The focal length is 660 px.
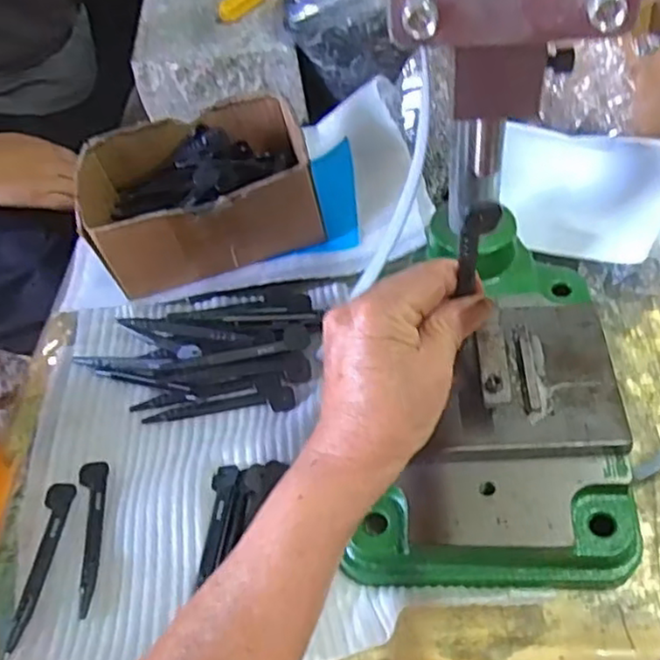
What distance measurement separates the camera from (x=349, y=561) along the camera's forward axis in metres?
0.351

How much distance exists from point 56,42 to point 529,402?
0.638 m

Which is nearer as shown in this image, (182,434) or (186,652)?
(186,652)

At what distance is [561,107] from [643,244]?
124mm

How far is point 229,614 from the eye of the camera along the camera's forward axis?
0.255 metres

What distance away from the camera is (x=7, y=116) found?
0.731 m

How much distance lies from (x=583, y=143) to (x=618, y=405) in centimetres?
19.8

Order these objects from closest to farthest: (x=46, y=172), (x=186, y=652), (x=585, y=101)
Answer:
(x=186, y=652) → (x=585, y=101) → (x=46, y=172)

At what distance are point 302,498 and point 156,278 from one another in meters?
0.272

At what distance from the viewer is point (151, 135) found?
0.533 metres

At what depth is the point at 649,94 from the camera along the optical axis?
0.449 meters

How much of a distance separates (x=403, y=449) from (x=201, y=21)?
47.5 centimetres

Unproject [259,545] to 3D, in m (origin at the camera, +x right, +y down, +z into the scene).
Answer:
(-0.029, 0.089, 0.270)

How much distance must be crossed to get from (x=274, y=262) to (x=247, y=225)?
1.53 inches

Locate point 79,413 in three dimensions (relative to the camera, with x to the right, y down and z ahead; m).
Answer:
(-0.164, 0.056, 0.448)

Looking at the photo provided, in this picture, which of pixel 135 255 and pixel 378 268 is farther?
pixel 135 255

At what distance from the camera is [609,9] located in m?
0.198

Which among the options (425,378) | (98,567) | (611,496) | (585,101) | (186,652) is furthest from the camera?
(585,101)

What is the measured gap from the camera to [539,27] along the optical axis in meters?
0.207

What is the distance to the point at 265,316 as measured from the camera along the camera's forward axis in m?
0.469

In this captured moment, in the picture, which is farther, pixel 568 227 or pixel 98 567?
pixel 568 227

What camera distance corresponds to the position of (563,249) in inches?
18.07

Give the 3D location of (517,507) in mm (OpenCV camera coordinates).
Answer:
(96, 91, 328)
